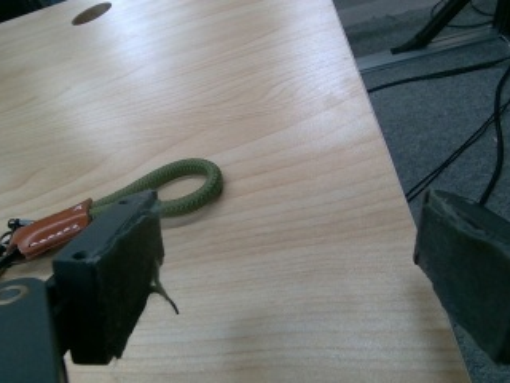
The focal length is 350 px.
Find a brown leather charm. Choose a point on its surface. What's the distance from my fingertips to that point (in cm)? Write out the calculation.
Where the fingertips would meet: at (288, 211), depth ≈ 11.2 cm
Brown leather charm: at (51, 232), depth ≈ 15.3 cm
Forward = object depth − fingertip depth = 15.3 − 11.2 = 4.1 cm
Right of the fingertips ≈ -10.2 cm
Down from the fingertips ≈ 1.2 cm
Straight-line distance = √(forward² + right² + down²) = √(4.1² + (-10.2)² + 1.2²) = 11.1 cm
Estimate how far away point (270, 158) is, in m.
0.166
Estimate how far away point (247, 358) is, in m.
0.112
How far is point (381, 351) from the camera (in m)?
0.103
